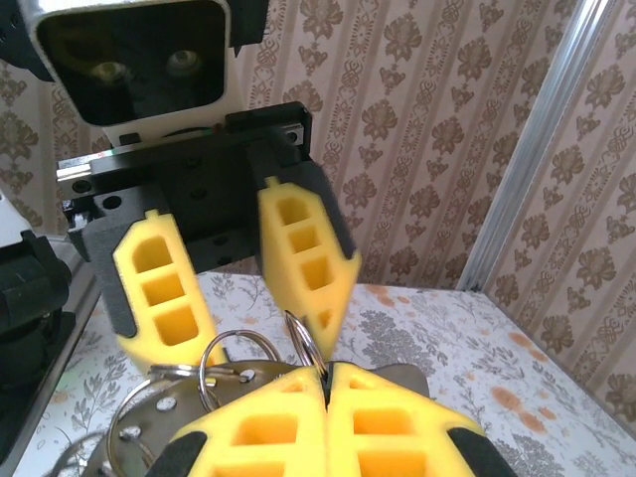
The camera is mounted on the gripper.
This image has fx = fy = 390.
[request] What's the depth to pixel x=510, y=354? Answer in cm. Roughly is fine.
[reply] ~63 centimetres
[request] Find the distance between pixel x=380, y=336 and the camera. Answer in cm. Roughly is fine.
[reply] ~60 centimetres
[request] How much depth separates pixel x=229, y=435 from pixel x=477, y=76? Answer in cm. Roughly is fine.
[reply] ~63 centimetres
[request] Estimate the extra distance from the camera to pixel x=588, y=22 compared with pixel x=55, y=378. Answer in cm. Roughly is fine.
[reply] ~27 centimetres
[request] Tell me the distance between pixel x=55, y=378 and pixel x=229, y=435. Answer in cm. Roughly is fine.
[reply] ~44 centimetres
[request] How much distance separates the camera from pixel x=396, y=219? Answer in cm. Roughly is fine.
[reply] ~79 centimetres
[request] Pixel x=380, y=336 from pixel x=588, y=22, distance? Answer in cm. Roughly is fine.
[reply] ~65 centimetres
